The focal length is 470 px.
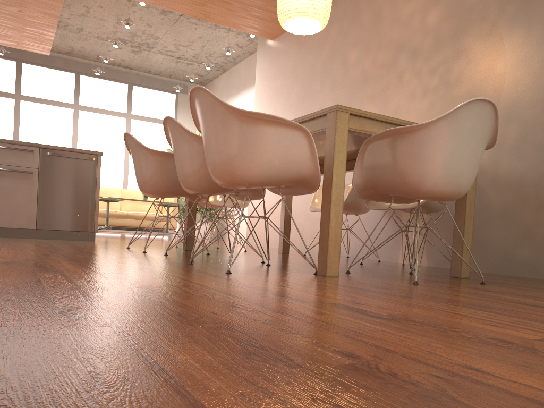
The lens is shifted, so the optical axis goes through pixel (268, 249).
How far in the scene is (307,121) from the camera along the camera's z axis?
7.97 ft

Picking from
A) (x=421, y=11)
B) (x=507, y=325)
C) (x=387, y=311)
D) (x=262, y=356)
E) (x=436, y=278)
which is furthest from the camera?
(x=421, y=11)

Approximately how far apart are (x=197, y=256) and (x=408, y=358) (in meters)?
2.60

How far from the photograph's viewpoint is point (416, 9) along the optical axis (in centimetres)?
409

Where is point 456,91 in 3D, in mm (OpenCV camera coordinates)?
(1481, -1243, 3692)

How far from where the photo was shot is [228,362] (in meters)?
0.68

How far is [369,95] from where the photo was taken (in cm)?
459

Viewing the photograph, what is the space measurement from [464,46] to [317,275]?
8.31 ft

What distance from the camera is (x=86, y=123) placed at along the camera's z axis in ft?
30.7

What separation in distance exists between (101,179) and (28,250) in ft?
23.6

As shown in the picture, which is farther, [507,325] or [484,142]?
[484,142]

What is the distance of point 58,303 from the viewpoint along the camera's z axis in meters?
1.07

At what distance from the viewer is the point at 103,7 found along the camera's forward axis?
6.98 m

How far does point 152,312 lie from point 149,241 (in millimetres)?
4879

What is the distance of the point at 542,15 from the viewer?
3111mm

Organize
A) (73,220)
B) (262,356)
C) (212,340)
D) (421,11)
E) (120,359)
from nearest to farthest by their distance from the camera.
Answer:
(120,359) < (262,356) < (212,340) < (421,11) < (73,220)

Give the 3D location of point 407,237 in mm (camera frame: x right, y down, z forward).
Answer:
(698, -59, 2353)

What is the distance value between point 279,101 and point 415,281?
4537 mm

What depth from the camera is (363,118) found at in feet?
7.52

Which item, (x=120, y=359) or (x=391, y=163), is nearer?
(x=120, y=359)

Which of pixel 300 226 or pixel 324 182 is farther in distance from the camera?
pixel 300 226

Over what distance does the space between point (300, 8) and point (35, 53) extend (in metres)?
7.41

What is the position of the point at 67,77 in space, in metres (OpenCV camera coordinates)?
(-3.91, -3.35, 9.14)
